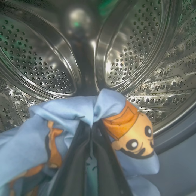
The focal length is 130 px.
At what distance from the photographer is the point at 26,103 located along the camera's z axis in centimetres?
36.7

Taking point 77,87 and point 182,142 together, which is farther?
point 77,87

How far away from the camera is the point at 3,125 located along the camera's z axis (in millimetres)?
270

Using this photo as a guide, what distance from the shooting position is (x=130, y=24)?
0.379 meters

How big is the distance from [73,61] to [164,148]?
12.77 inches

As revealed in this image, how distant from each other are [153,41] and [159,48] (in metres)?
0.028

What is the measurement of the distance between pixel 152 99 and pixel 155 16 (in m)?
0.231

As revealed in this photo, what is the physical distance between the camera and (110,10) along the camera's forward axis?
34.7 centimetres

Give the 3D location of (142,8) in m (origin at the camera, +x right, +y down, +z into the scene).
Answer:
(0.117, -0.239, 0.365)

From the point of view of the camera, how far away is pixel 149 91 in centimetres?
39.7

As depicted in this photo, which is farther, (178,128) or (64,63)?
(64,63)

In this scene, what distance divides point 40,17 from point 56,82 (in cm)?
18.0

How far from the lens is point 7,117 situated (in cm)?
29.4

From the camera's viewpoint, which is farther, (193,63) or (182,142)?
(193,63)

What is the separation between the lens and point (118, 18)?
1.187 feet

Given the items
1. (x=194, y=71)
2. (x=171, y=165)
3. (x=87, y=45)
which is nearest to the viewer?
(x=171, y=165)

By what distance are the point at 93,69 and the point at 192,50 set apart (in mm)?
256

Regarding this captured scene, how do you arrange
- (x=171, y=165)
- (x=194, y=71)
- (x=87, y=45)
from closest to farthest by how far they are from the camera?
(x=171, y=165), (x=194, y=71), (x=87, y=45)

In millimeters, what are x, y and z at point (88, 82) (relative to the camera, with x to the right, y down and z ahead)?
(-32, -51, 439)

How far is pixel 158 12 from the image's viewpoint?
0.377 m

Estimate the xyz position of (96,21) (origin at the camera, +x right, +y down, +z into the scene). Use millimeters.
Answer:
(-6, -196, 352)

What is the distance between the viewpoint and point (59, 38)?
1.179ft

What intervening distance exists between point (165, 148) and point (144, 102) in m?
0.224
